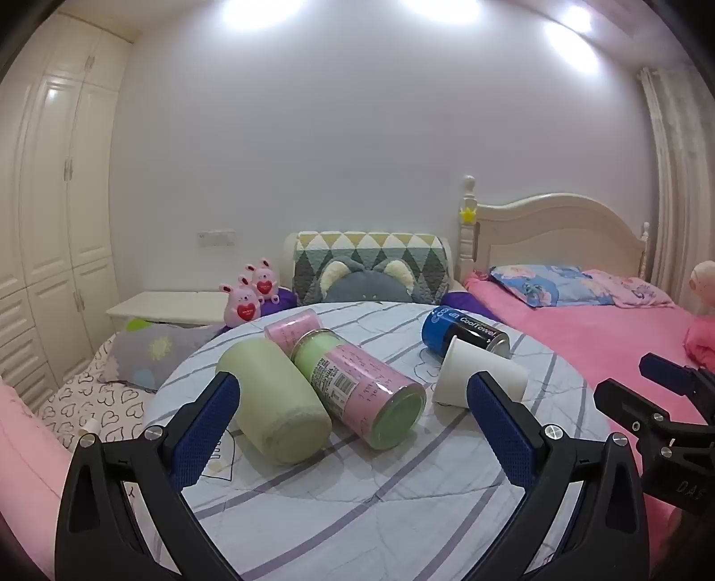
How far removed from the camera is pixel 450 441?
0.212 meters

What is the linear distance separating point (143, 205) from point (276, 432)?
175.8 cm

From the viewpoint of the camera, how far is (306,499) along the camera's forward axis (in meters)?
0.156

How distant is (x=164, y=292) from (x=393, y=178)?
4.856 feet

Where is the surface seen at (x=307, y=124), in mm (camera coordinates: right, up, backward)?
(-214, 810, -1131)

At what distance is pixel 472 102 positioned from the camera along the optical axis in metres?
1.054

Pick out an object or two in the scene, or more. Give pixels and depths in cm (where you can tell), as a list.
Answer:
- white cup (460, 371): 23.7 cm
- blue can (460, 333)
- green roll (277, 402): 18.3 cm
- striped round table (358, 483): 17.4 cm
- pink canister (358, 385): 21.5 cm

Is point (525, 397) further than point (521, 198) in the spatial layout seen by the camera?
No

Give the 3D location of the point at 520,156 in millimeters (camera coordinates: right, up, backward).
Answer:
(893, 723, -1128)

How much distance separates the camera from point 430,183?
3.964 ft

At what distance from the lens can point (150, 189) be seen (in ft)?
4.042

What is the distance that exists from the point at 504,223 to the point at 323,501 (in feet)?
4.612

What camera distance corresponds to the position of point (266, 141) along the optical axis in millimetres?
1160

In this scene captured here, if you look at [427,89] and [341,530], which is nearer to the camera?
[341,530]

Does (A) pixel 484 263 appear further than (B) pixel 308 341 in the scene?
Yes

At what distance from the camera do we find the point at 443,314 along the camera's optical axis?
0.352 meters

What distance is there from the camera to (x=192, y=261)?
1.373m

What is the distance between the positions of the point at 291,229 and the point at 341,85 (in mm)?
776
